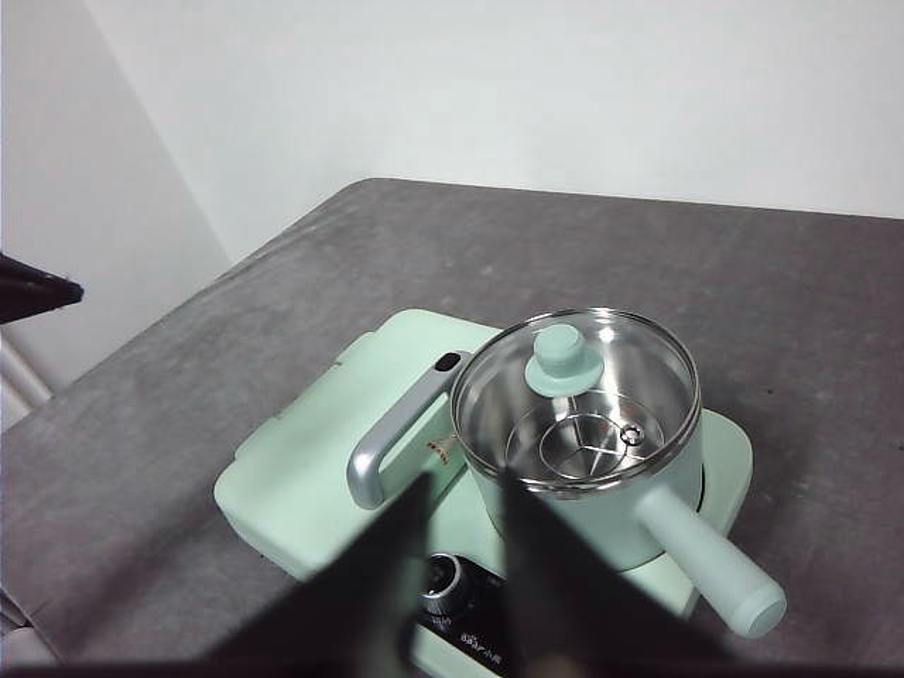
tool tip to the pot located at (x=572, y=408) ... 32.9cm
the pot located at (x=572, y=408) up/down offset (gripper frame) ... down: 13.5cm
